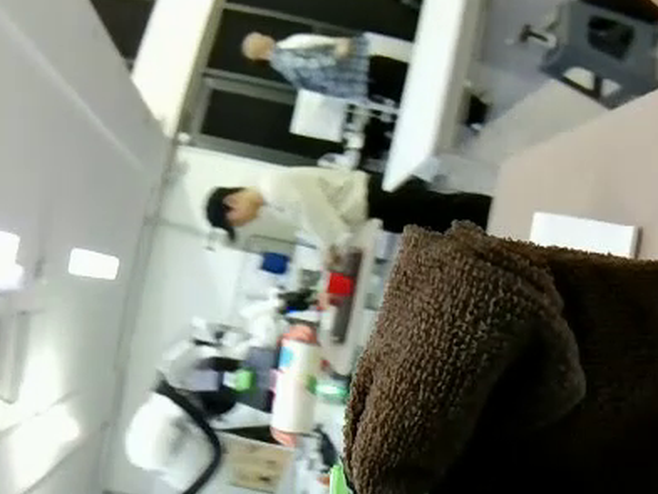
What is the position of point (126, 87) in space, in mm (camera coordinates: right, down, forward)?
(-1552, -1246, 4454)

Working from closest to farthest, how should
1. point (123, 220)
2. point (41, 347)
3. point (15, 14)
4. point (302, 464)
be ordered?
point (15, 14) < point (302, 464) < point (41, 347) < point (123, 220)

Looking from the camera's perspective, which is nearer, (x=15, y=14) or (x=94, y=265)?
(x=15, y=14)

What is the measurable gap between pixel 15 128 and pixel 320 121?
9.778ft

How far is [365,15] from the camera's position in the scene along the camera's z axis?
20.642ft

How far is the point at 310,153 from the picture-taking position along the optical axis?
666.4 centimetres

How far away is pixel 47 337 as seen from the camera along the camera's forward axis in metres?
3.764

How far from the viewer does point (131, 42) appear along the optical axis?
579.5 cm

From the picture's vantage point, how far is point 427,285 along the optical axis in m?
0.129

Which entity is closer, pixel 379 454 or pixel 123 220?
pixel 379 454

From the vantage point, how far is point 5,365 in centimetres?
312.1

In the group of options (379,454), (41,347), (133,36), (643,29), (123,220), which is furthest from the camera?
(133,36)

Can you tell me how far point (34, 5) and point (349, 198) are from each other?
1832mm

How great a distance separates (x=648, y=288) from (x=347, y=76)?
13.217 feet

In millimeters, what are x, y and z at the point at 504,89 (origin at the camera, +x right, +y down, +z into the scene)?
(1071, -993, 3616)

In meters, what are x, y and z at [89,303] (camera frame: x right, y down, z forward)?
(-1.893, 0.414, 4.580)

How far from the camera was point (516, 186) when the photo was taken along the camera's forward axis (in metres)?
0.973

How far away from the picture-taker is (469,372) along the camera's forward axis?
0.390ft

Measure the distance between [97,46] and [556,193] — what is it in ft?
11.633

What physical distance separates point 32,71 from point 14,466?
2370 millimetres

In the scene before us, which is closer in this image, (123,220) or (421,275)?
(421,275)

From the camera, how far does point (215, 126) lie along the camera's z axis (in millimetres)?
6659
